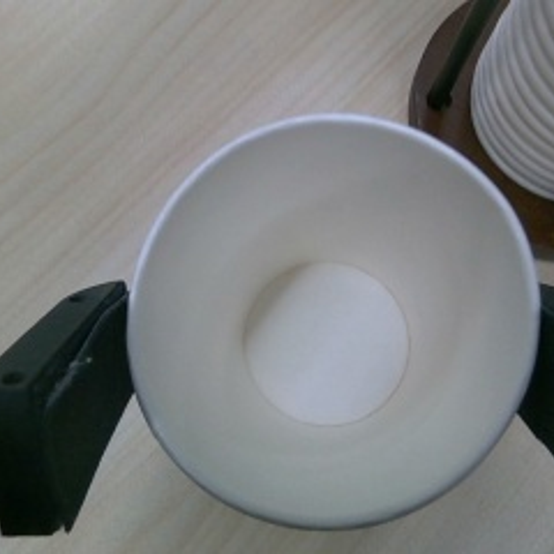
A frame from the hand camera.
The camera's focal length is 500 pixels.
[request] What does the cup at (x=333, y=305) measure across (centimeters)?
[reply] 6.8 cm.
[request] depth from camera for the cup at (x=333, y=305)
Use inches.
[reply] 5.5 in.
